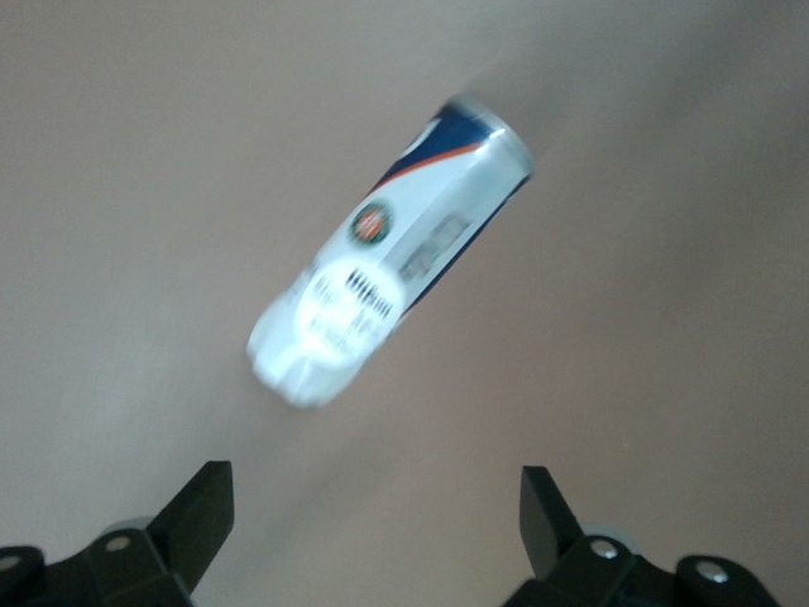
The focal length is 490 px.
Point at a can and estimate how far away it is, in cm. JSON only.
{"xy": [468, 163], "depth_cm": 28.6}
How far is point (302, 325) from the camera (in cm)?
30.1
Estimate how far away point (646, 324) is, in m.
0.399
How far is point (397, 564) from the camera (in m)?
0.428
